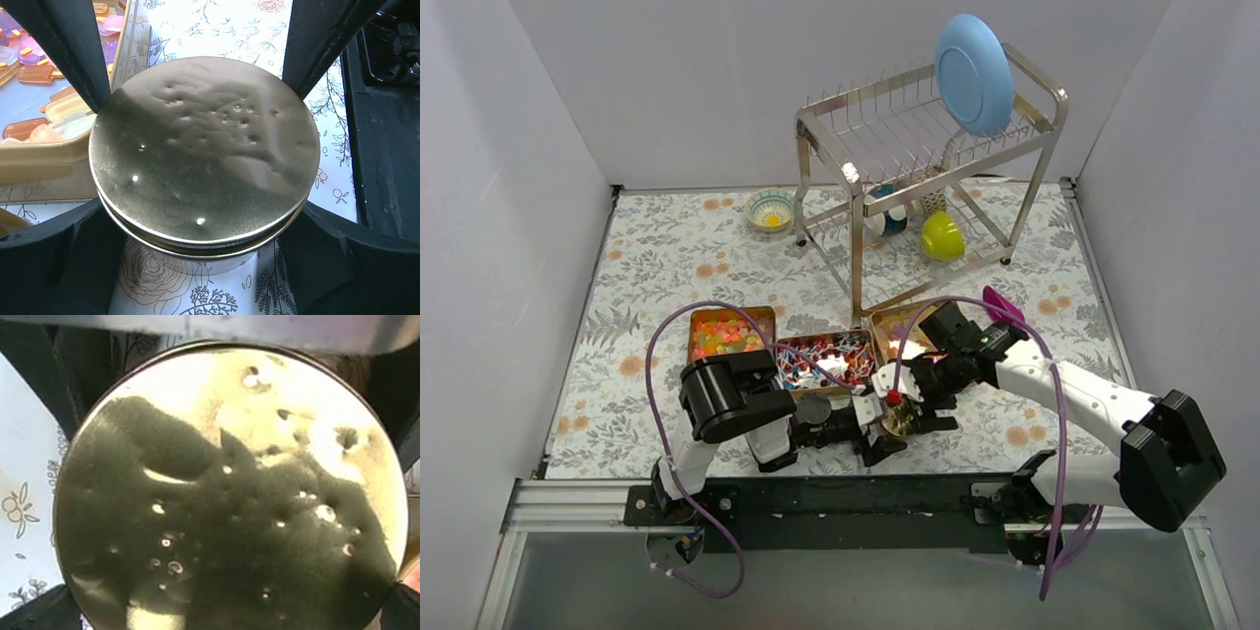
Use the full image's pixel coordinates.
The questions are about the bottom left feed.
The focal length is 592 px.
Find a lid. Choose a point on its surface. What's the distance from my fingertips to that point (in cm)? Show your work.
Where the fingertips would meet: at (230, 598), depth: about 14.9 cm
Lid: at (228, 509), depth: about 13.3 cm
Ahead = object depth - fingertip depth = 13.3 - 14.9 = -1.6 cm
Right of the fingertips: about 0.0 cm
Down from the fingertips: about -2.2 cm
Distance = sqrt(ahead^2 + right^2 + down^2) = sqrt((-1.6)^2 + 0.0^2 + (-2.2)^2) = 2.7 cm
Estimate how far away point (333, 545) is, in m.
0.135
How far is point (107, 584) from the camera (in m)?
0.138
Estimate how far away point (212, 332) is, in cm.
4.6
